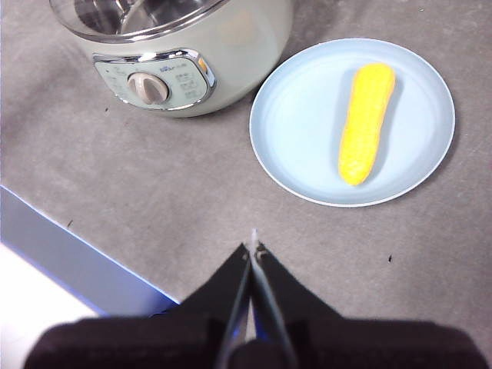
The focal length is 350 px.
From the corn at x=367, y=122, how far is the steamer at x=231, y=54? Use a full sentence.
Answer: Going straight from the corn to the steamer covers 14.8 centimeters.
width of the corn? Use a full sentence.
Answer: Side to side, the width of the corn is about 3.4 centimeters.
ok so the plate and the corn, which one is further away from the camera in this shot
Use a full sentence.
Answer: From the camera's viewpoint, the farther of the plate and the corn is the plate.
If you measured the corn with a tape, what would you get along its longest side? Use a full sentence.
Answer: The actual length of the corn is close to 13.0 centimeters.
